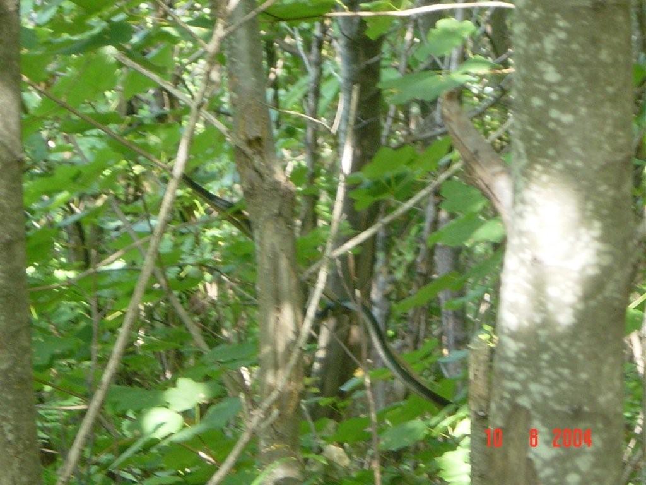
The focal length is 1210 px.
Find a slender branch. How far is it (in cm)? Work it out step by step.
Pixel: (385, 220)
Edges: (303, 278), (462, 164)
Apparent span = sqrt((462 - 303)^2 + (278 - 164)^2) = 196 px
Physical span: about 22.3 cm
Distance = focal length * physical span / apparent span = 1210 * 22.3 / 196 = 137.7 cm
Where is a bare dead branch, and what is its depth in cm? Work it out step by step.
Pixel: (478, 157)
Edges: (445, 95), (508, 227)
Apparent span = sqrt((508 - 445)^2 + (227 - 95)^2) = 146 px
Physical span: about 14.4 cm
Distance = focal length * physical span / apparent span = 1210 * 14.4 / 146 = 119.3 cm
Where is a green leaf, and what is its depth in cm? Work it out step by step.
Pixel: (421, 86)
Edges: (380, 86), (467, 78)
Apparent span = sqrt((467 - 380)^2 + (86 - 78)^2) = 87 px
Physical span: about 10.9 cm
Distance = focal length * physical span / apparent span = 1210 * 10.9 / 87 = 151.6 cm
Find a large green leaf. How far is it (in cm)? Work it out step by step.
Pixel: (445, 37)
Edges: (415, 56), (470, 22)
Apparent span = sqrt((470 - 415)^2 + (56 - 22)^2) = 65 px
Physical span: about 8.5 cm
Distance = focal length * physical span / apparent span = 1210 * 8.5 / 65 = 158.2 cm
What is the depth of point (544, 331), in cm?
106.0
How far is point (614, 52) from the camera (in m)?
1.04
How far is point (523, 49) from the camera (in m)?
1.06
